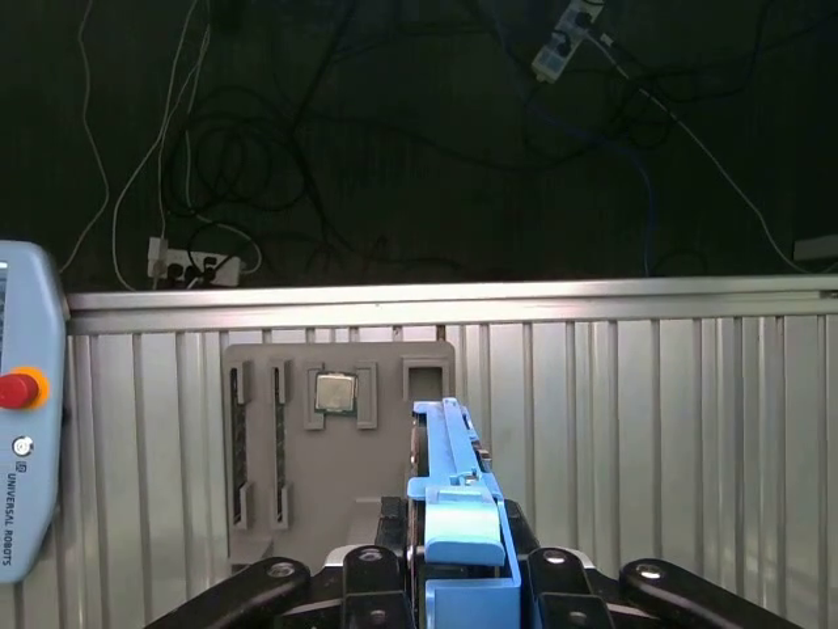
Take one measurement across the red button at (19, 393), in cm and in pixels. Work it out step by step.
True size ≈ 2.9 cm
Endpoints: (19, 374), (19, 409)
Size in pixels = 409 − 374 = 35 px
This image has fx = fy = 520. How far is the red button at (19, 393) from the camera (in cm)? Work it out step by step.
Depth = focal length × true size / size in pixels = 520 × 2.9 / 35 = 43.1 cm
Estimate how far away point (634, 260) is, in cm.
133.1
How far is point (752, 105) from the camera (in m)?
1.319
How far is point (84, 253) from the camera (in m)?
1.306
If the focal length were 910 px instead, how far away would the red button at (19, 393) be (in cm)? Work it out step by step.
Depth = focal length × true size / size in pixels = 910 × 2.9 / 35 = 75.4 cm
